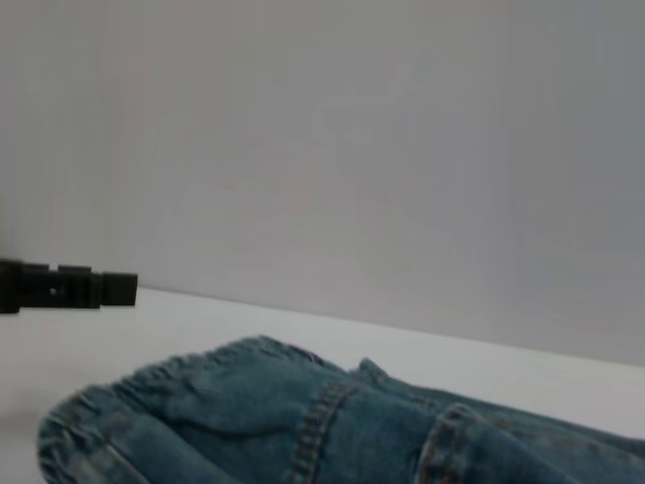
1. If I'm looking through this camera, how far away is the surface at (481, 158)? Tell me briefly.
About 38.3 centimetres.
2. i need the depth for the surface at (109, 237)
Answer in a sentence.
Its depth is about 64.8 centimetres.
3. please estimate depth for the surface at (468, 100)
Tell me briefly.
Approximately 37.6 centimetres.
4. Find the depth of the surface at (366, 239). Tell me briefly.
Roughly 45.8 centimetres.
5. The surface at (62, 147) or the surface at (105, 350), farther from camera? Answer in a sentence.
The surface at (62, 147) is the farther one.
